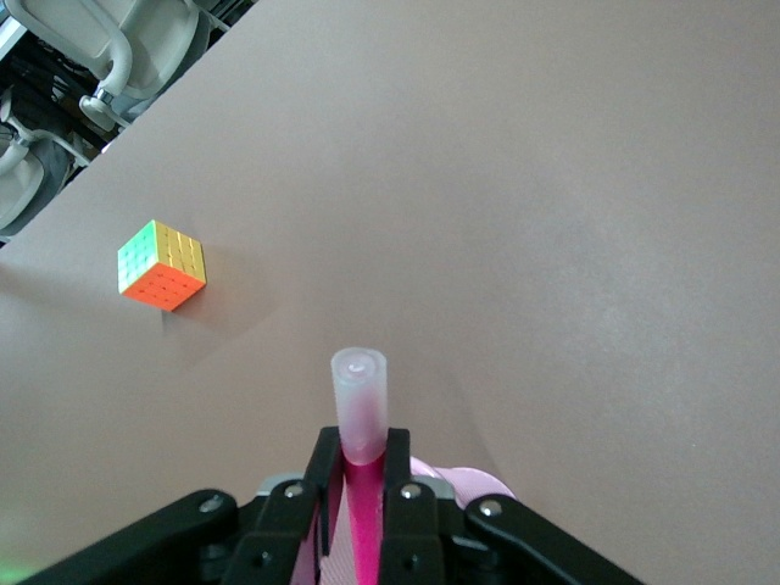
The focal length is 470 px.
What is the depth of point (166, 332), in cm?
50.6
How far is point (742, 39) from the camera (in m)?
0.29
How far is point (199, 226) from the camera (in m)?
0.54
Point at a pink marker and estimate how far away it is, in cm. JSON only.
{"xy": [358, 368], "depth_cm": 13.8}
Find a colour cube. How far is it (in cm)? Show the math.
Pixel: (161, 261)
Edge pixels: (120, 248), (201, 287)
Size in the image = √((201 - 120)² + (287 - 248)²) = 90 px
True size ≈ 9.3 cm
Distance = focal length · true size / size in the image = 470 · 9.3 / 90 = 48.6 cm
